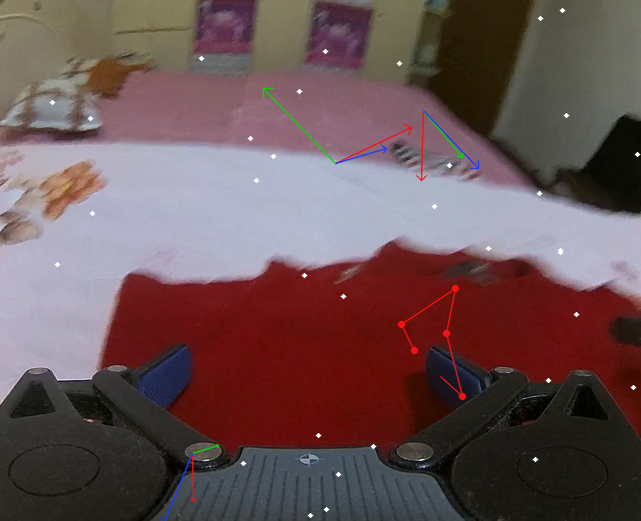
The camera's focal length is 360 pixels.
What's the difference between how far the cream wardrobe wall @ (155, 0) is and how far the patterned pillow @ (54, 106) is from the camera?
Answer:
Around 81.0 centimetres.
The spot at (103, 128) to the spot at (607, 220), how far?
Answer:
Around 137.5 centimetres.
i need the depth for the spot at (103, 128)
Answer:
Around 102.0 centimetres.
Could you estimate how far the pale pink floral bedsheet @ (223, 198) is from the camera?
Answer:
Around 27.8 centimetres.
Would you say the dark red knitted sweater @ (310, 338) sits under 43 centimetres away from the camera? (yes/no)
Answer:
Yes.
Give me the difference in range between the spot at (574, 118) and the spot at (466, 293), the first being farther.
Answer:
Around 191.0 centimetres.
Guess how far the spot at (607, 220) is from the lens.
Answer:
Around 41.2 centimetres.
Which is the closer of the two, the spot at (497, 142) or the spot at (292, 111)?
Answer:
The spot at (292, 111).
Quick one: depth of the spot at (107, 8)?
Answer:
Around 156.1 centimetres.
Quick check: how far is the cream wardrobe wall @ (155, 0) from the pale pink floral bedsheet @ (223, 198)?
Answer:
Around 232.6 centimetres.
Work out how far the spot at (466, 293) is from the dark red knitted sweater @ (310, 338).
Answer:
Around 11.4 centimetres.
